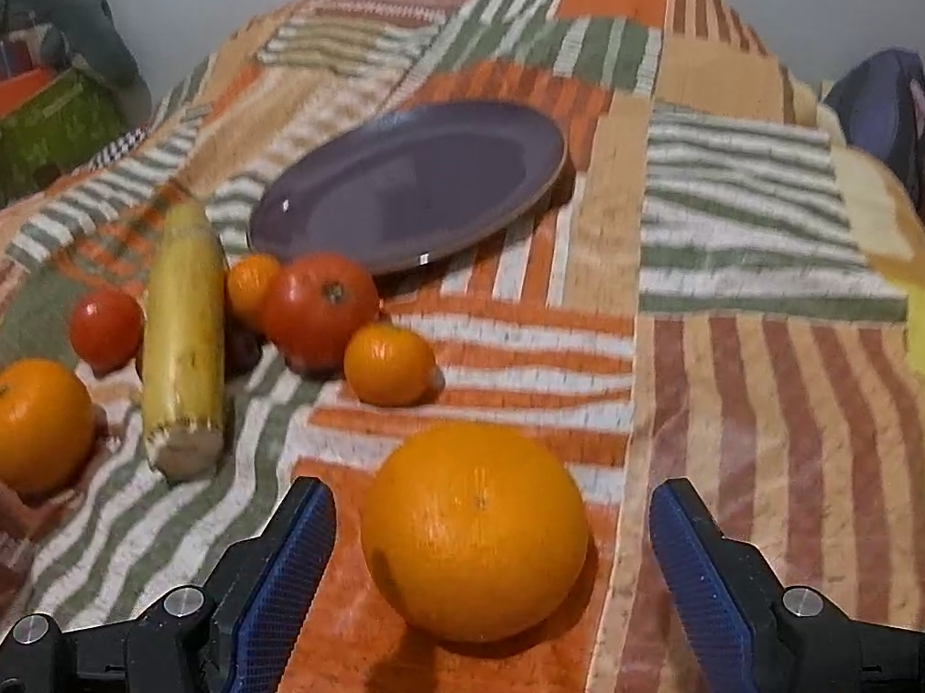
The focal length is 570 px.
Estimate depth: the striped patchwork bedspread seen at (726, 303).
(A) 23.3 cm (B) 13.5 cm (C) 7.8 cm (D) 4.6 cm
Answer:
A
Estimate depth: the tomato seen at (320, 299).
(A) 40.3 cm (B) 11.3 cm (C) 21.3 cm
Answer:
C
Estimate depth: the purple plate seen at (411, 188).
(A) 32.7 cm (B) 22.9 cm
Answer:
A
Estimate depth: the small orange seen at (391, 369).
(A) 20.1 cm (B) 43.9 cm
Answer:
A
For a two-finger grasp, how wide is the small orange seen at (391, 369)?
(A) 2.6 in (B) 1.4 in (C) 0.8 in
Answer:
B
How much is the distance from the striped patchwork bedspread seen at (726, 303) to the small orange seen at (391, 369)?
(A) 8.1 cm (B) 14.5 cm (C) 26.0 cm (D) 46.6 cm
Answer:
B
